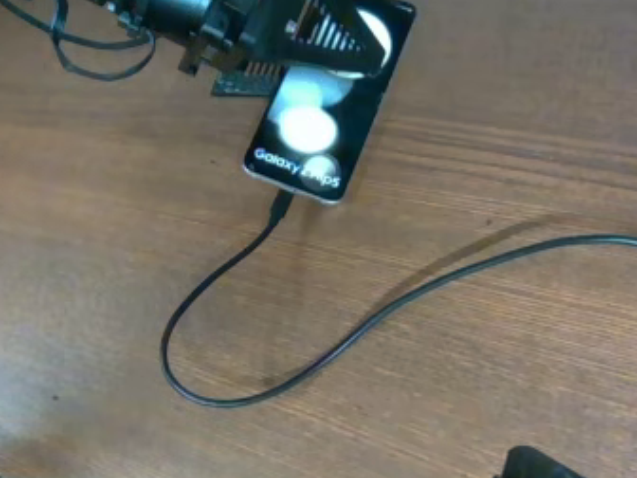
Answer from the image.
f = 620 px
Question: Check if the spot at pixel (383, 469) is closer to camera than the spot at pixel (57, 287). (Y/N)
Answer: Y

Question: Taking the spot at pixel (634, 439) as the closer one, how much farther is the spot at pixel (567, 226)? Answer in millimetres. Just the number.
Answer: 53

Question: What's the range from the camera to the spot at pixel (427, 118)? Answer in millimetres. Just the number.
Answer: 424

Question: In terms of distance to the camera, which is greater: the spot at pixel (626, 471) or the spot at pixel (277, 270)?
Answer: spot at pixel (277, 270)

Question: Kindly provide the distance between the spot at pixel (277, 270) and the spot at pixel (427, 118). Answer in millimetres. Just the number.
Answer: 142

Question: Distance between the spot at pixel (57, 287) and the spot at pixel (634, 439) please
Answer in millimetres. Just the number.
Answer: 379

